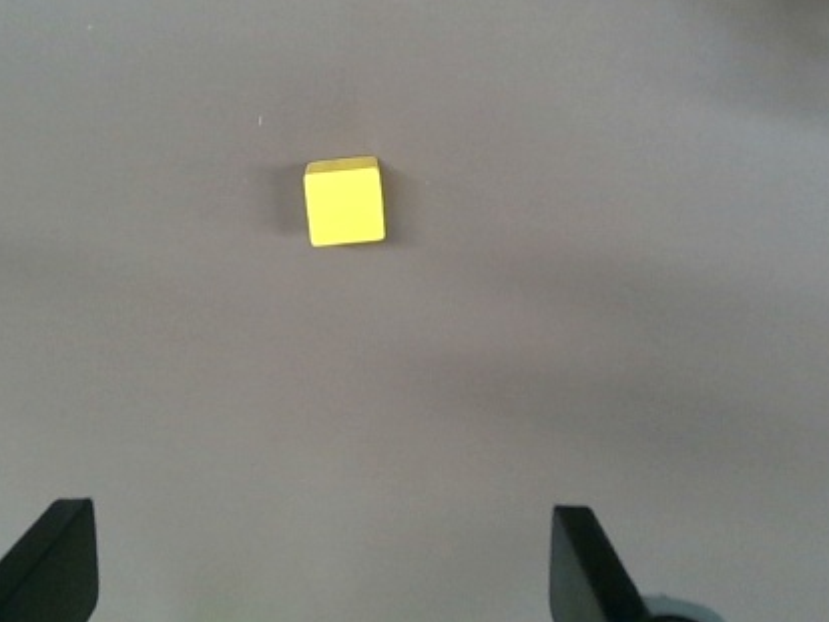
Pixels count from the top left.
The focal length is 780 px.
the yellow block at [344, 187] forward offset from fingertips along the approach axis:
35.5 centimetres
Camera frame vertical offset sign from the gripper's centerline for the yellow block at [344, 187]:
Up
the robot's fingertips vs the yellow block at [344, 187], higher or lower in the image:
Lower
